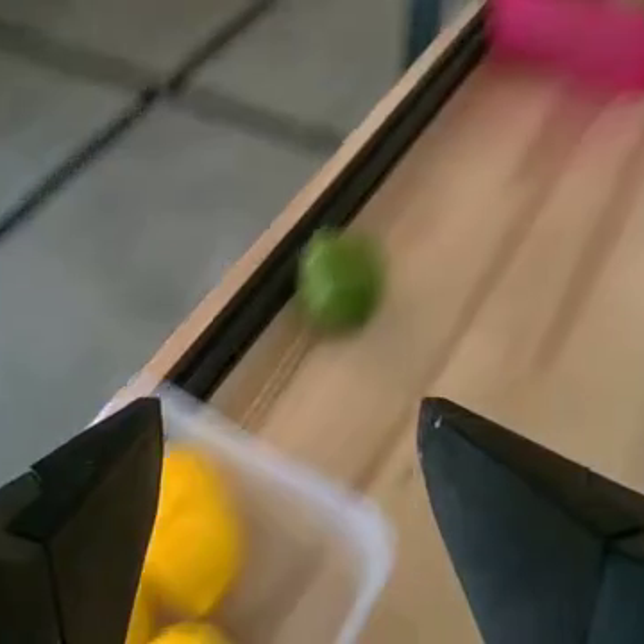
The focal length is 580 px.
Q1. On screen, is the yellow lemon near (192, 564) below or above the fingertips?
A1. Below.

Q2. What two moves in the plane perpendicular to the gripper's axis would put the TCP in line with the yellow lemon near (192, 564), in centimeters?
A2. Left 3.1 centimeters; down 10.6 centimeters.

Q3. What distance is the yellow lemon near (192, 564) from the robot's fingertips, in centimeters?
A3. 13.7 centimeters.

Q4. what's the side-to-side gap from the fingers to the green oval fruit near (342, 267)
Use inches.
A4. Right 1.5 inches.

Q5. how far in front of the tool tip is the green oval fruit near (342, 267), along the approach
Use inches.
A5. 7.6 inches.

